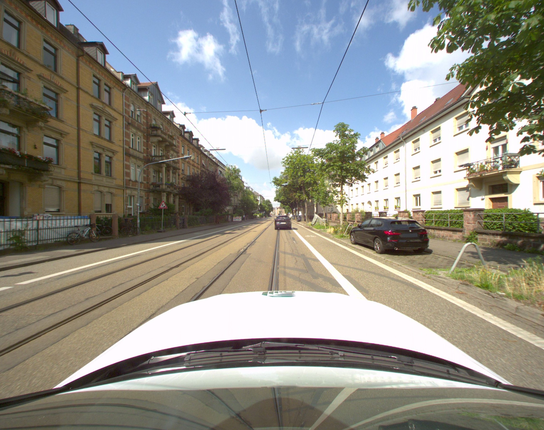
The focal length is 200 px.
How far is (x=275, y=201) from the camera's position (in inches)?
2914

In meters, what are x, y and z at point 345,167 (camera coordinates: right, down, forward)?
(5.22, -3.38, 15.18)

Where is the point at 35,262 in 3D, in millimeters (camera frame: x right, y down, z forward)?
(-8479, 1718, 7198)

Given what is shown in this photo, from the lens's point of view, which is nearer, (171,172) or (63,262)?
(63,262)

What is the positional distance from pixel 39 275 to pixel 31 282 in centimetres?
75

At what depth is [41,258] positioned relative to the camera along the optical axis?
301 inches

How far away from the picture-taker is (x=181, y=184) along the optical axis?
35445 mm

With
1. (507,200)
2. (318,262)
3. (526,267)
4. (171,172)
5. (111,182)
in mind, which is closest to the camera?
(526,267)

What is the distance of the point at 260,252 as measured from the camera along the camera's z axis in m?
8.41

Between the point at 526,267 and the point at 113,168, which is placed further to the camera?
the point at 113,168

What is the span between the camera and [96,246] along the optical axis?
10.5 m

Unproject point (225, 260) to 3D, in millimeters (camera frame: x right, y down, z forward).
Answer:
(-1725, 1586, 7039)

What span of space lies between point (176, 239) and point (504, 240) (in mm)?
16603

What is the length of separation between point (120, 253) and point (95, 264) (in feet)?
7.06

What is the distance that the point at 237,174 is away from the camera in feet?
174

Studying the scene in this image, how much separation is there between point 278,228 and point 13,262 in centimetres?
1683

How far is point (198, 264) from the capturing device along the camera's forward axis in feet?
21.0

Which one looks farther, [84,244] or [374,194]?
[374,194]

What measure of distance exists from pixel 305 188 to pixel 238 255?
30179 mm

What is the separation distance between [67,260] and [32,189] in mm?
11965

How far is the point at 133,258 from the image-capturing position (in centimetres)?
755

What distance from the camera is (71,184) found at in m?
16.8

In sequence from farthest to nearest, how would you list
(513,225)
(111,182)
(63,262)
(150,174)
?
1. (150,174)
2. (111,182)
3. (513,225)
4. (63,262)
